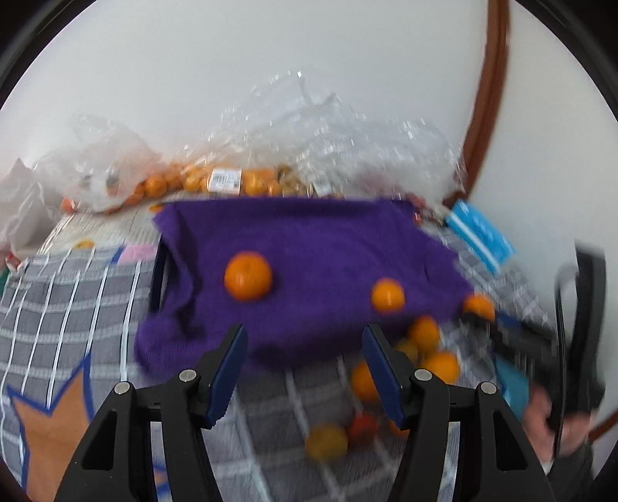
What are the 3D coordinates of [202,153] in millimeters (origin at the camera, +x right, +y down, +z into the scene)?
(-167, -189, 330)

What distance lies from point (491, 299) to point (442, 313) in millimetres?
145

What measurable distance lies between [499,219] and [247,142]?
658 mm

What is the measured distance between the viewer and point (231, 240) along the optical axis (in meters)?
0.265

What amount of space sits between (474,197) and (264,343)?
0.729 m

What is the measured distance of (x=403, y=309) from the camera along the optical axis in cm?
18.7

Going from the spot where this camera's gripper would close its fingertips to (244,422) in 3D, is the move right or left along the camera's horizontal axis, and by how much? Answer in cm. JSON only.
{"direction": "left", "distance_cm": 4.0}

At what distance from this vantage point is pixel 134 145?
23.4cm

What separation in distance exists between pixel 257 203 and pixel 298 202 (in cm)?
5.6

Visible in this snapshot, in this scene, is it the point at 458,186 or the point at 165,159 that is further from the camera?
the point at 458,186

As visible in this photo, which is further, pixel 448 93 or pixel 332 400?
pixel 448 93

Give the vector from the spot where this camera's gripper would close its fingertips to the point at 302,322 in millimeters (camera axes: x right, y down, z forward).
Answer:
(-2, 11, 69)

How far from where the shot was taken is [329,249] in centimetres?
28.8

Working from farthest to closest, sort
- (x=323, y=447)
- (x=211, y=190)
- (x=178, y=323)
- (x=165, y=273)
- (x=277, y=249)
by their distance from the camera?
1. (x=211, y=190)
2. (x=277, y=249)
3. (x=165, y=273)
4. (x=178, y=323)
5. (x=323, y=447)

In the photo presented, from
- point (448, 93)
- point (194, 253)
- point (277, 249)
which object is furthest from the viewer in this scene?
point (448, 93)

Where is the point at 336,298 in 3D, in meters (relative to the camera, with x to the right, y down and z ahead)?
(0.030, 0.029, 0.229)

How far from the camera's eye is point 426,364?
16.9cm

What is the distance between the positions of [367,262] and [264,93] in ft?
0.977

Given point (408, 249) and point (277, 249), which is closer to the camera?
point (277, 249)

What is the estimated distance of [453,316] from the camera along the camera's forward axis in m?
0.231

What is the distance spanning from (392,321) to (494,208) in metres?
0.604

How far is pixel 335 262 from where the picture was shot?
272mm

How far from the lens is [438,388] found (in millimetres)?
62

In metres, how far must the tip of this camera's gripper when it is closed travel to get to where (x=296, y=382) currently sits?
0.056

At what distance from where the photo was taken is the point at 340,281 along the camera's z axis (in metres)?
0.248

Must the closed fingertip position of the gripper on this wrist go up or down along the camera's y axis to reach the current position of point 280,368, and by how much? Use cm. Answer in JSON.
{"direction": "down", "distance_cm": 3.7}

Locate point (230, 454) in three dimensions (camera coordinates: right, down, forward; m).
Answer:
(-0.046, 0.115, 0.108)
